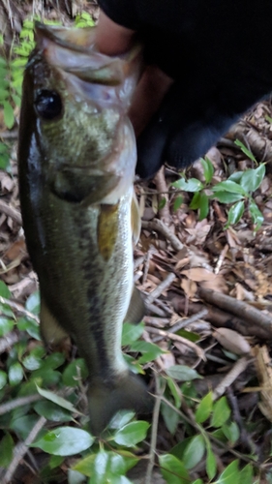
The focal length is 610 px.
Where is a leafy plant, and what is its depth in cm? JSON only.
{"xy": [226, 192], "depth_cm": 74.9}
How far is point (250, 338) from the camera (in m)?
0.690
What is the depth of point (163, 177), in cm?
85.4
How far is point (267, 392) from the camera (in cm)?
63.5
